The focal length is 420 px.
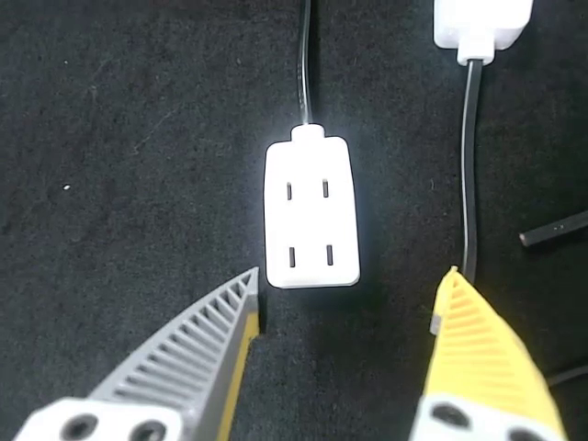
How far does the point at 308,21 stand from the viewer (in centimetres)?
16.0

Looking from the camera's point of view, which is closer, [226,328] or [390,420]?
[226,328]

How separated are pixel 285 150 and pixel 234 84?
4.2 centimetres

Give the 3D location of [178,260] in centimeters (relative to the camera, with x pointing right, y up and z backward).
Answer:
(-3.9, -1.7, -15.4)

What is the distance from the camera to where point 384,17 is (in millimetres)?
158

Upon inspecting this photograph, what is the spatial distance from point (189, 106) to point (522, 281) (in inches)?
5.28

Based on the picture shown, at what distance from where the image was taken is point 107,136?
0.166 meters

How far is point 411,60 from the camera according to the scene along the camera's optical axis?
6.07 inches

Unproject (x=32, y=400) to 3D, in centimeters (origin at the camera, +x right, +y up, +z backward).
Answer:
(-9.3, -6.8, -15.4)

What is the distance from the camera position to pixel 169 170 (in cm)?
16.0

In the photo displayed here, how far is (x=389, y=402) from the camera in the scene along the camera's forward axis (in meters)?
0.139

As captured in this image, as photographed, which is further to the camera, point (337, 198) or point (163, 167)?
point (163, 167)

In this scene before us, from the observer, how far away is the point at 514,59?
14.9 centimetres

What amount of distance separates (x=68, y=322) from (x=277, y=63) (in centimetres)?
12.5

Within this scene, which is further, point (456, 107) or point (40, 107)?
point (40, 107)

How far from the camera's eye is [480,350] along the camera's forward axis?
8.9 centimetres

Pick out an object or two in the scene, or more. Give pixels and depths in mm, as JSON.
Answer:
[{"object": "white outlet socket", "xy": [311, 214], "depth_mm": 132}]
